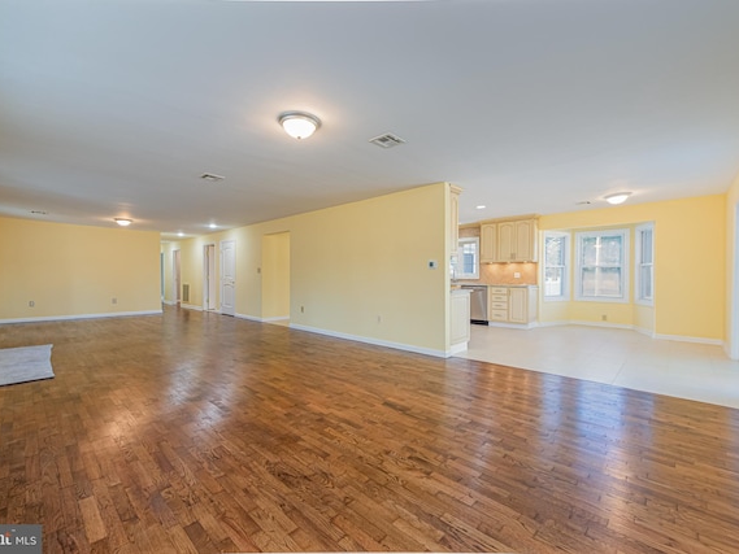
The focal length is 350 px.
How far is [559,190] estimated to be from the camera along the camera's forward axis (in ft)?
17.4

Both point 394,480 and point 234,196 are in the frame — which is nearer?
point 394,480

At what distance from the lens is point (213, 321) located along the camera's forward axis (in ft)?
28.2

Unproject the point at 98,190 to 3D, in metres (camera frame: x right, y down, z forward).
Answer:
(-4.08, -1.31, 5.18)

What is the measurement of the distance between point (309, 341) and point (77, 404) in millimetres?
3339

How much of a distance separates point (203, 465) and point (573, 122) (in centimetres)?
376

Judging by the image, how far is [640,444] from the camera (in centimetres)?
243

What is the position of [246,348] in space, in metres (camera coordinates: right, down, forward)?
(-1.96, 1.13, 5.48)

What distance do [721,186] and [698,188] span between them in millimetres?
244

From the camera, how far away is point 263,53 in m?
1.99

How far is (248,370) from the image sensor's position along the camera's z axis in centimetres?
423

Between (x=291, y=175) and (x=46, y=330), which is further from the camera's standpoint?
(x=46, y=330)

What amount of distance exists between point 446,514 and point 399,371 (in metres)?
2.53

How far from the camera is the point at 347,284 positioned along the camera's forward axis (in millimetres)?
6369

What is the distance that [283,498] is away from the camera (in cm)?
181

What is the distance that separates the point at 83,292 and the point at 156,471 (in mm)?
9436

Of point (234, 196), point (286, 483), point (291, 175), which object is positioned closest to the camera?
point (286, 483)

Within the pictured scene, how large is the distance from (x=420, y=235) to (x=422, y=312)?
3.77ft

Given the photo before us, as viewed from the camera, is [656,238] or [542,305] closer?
[656,238]

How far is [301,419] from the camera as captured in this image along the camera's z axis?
9.24 ft

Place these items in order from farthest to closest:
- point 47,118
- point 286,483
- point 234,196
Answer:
point 234,196
point 47,118
point 286,483

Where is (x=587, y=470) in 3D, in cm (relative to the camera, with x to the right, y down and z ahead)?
(131, 117, 210)

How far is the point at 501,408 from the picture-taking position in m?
3.07
